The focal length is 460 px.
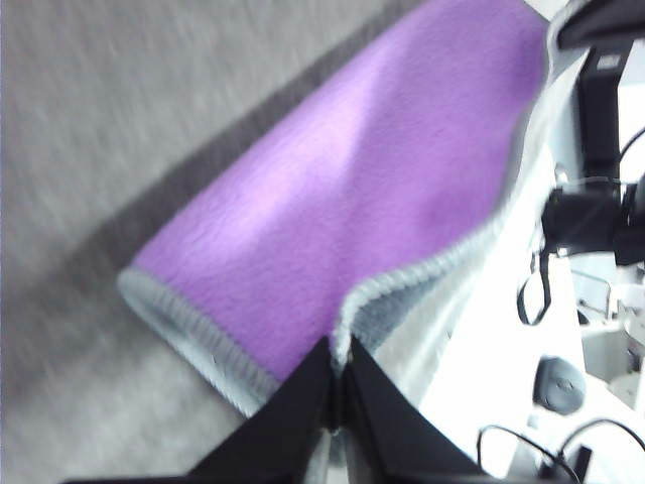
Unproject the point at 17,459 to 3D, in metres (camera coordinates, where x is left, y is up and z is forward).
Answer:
(0.082, -0.056, 0.118)

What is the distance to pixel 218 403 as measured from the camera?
0.17 metres

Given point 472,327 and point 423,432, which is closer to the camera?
point 423,432

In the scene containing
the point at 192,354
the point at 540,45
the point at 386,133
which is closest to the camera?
the point at 192,354

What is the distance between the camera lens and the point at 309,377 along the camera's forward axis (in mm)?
98

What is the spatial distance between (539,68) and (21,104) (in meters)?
0.25

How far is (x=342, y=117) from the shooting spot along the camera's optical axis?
0.19 meters

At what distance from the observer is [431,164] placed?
0.20m

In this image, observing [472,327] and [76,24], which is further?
[472,327]

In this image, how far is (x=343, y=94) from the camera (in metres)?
0.19

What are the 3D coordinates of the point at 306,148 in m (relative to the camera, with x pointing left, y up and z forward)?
(0.011, 0.035, 0.174)

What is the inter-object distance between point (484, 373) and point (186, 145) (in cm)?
30.7

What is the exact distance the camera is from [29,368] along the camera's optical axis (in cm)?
11.9

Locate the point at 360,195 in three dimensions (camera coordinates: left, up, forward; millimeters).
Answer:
(-10, 18, 181)

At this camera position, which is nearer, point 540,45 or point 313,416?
point 313,416

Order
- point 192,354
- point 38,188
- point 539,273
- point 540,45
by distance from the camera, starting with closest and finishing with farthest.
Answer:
point 38,188
point 192,354
point 540,45
point 539,273

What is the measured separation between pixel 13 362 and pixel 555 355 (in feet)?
1.73

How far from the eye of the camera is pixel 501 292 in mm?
387

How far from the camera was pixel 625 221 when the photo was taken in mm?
387

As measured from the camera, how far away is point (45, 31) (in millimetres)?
117

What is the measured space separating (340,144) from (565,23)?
0.526ft

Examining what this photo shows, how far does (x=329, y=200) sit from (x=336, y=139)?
2.8 centimetres

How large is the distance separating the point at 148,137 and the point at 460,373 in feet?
0.89
